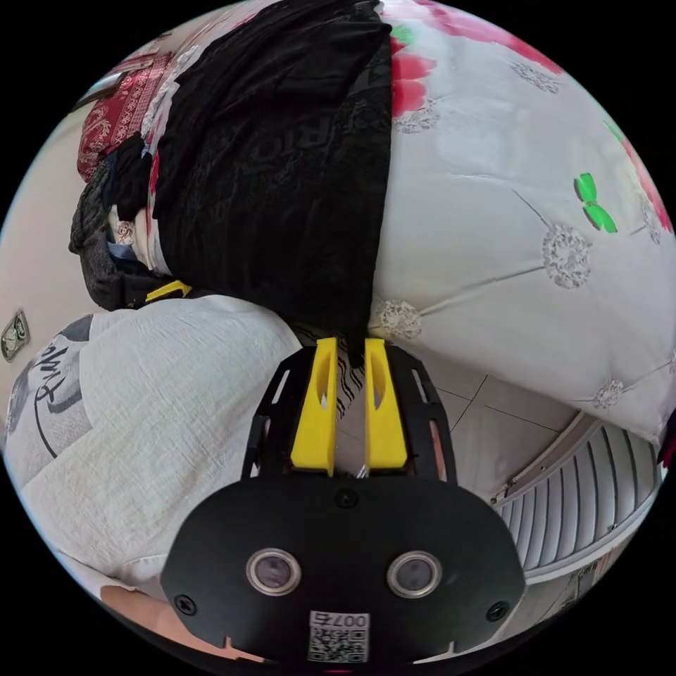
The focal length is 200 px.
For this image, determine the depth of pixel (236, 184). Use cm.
12.5 cm.
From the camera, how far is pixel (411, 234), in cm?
9.4 cm.
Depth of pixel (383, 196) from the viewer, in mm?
91 mm.
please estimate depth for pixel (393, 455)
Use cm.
5.9 cm.
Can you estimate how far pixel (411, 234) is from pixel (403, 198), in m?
0.021 m.
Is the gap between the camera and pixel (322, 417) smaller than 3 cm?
No.
